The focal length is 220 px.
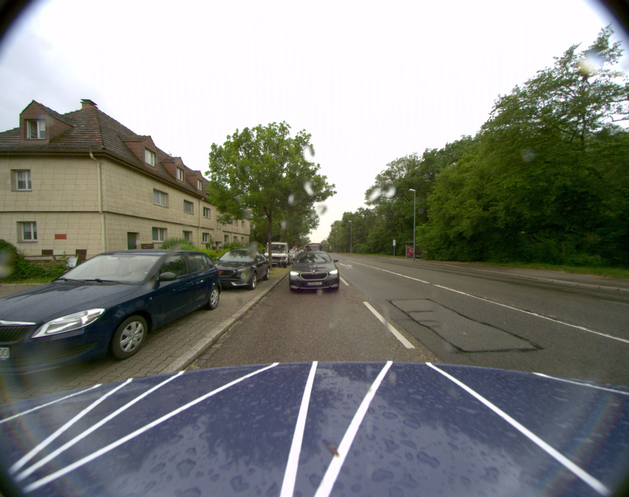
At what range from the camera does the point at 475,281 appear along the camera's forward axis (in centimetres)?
1067

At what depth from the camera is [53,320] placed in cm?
250

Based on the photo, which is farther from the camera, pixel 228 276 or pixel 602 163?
pixel 602 163

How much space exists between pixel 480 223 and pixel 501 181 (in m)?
7.64

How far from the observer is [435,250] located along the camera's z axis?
29.7 meters

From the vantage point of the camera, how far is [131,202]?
13.2 m

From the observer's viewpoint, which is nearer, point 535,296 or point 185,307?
point 185,307

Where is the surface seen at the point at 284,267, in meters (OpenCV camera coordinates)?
(-2.86, 1.47, 19.99)

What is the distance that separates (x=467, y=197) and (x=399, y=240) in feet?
78.4

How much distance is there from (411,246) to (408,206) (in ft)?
24.6

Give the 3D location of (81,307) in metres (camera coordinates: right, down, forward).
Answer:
(-2.92, 0.71, 2.75)

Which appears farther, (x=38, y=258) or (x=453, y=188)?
(x=453, y=188)

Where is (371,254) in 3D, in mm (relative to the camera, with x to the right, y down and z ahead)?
(14257, 816, 56226)

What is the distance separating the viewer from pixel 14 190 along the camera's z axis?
11.4 m

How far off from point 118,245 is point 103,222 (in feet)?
4.66

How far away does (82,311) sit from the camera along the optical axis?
8.81ft

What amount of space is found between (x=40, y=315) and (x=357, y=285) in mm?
8846

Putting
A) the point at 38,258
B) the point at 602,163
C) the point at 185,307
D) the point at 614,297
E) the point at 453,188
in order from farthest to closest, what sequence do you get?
1. the point at 453,188
2. the point at 602,163
3. the point at 38,258
4. the point at 614,297
5. the point at 185,307

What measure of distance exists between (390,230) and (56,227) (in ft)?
152

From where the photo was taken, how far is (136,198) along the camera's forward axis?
44.4 ft

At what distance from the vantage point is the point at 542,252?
57.5 ft

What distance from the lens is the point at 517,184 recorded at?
12.8 m

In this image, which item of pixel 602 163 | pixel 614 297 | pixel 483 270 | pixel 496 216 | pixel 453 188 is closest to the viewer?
pixel 614 297
